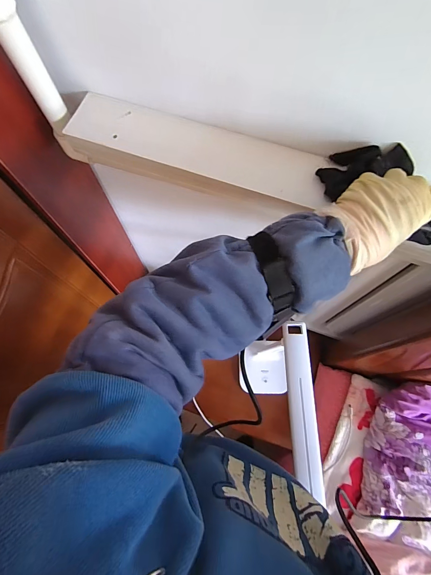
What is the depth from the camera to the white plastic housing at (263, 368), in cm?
86.1
